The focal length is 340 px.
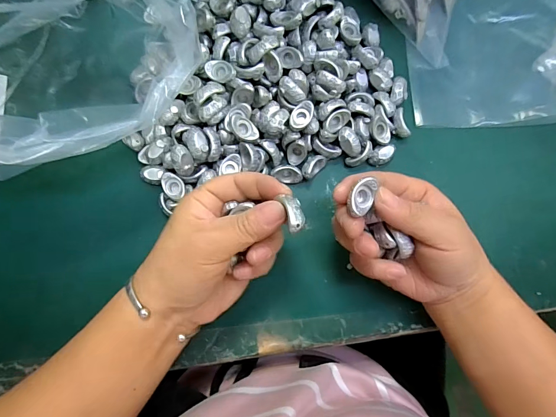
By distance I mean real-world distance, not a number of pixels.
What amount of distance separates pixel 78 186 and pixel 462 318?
1.059ft

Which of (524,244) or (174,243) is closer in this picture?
(174,243)

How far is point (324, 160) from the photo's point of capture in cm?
30.1

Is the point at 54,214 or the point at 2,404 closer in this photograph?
the point at 2,404

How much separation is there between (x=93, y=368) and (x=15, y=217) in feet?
0.528

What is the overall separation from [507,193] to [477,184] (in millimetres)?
29

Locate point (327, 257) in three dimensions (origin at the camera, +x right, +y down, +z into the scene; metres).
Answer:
(0.043, 0.044, 0.302)

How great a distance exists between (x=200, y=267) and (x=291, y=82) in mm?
170

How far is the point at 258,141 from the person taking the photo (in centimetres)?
29.0

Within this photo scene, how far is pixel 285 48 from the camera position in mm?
284

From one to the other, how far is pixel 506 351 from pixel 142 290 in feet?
0.817

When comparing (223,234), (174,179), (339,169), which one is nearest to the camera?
(223,234)

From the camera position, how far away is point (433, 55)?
0.333 m

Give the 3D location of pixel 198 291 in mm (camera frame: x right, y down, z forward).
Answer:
(-47, 50, 204)

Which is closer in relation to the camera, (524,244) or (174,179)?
(174,179)

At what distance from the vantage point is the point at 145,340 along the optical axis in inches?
8.35

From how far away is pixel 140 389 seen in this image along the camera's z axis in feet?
0.723

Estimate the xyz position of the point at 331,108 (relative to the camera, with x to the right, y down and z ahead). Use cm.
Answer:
(4.5, -8.5, 29.0)

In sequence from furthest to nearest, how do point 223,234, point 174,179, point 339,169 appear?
point 339,169
point 174,179
point 223,234

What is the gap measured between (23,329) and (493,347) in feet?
1.187

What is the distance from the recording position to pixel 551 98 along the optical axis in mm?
321

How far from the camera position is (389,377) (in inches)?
14.23

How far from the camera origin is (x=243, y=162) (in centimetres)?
28.6
